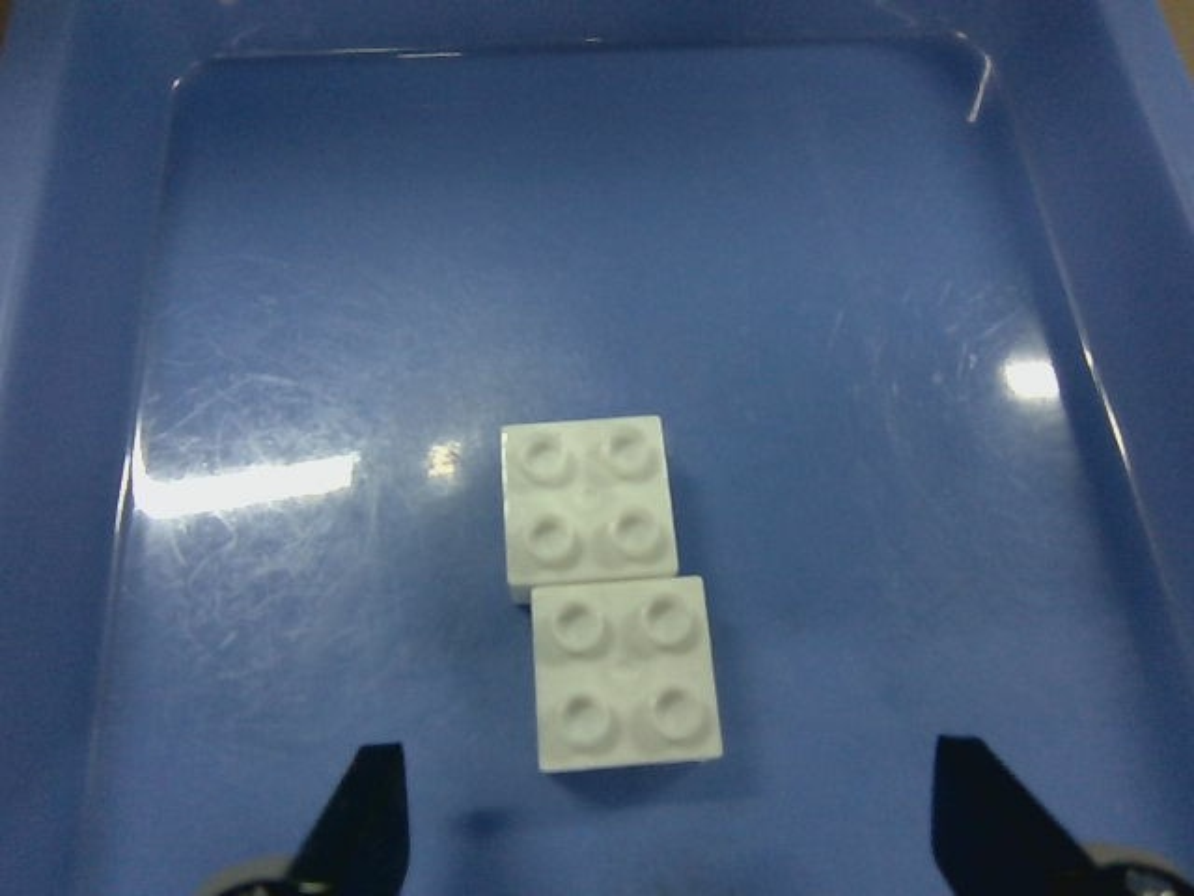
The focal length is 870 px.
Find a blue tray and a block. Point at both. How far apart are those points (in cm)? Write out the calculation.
Blue tray: pixel (872, 243), depth ~ 21.2 cm
Block: pixel (624, 654), depth ~ 15.6 cm
Gap across the image ~ 10.7 cm
Depth gap = 21.2 - 15.6 = 5.6 cm
Straight-line distance = sqrt(gap across the image**2 + depth gap**2) = sqrt(10.7**2 + 5.6**2) = 12.1 cm
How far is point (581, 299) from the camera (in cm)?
20.3
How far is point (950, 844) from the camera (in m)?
0.139
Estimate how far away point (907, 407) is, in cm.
19.6
